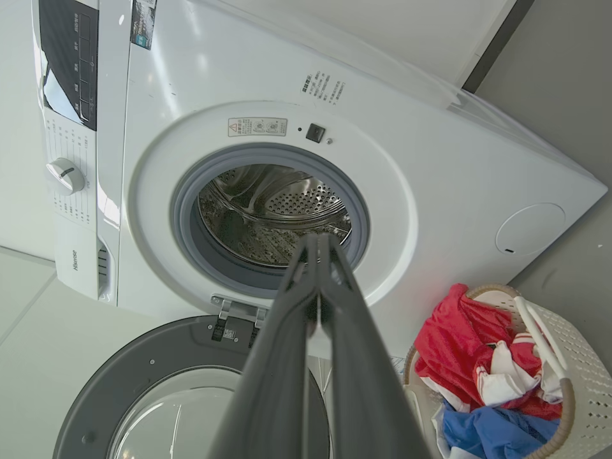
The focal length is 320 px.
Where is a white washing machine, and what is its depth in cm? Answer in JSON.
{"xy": [244, 131], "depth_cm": 43.6}
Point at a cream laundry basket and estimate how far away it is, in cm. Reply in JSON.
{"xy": [593, 418], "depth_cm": 34.1}
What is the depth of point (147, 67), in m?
0.37
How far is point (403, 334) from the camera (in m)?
0.69
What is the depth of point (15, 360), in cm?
107.7
